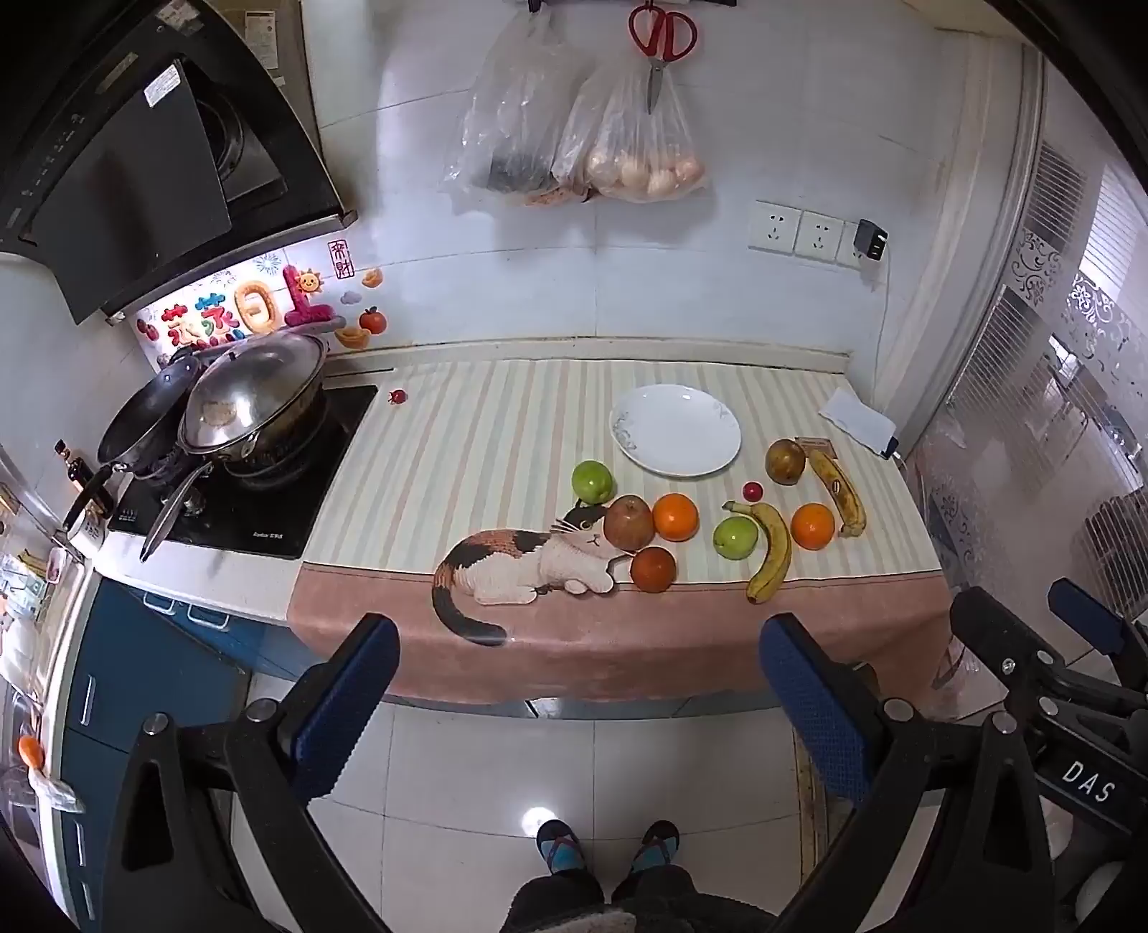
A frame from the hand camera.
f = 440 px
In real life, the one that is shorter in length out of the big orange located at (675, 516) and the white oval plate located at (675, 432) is the big orange.
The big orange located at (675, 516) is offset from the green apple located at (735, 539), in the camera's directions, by 3 in left, 1 in up and 1 in forward.
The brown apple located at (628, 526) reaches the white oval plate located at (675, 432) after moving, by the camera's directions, 4 in right, 5 in up and 6 in forward.
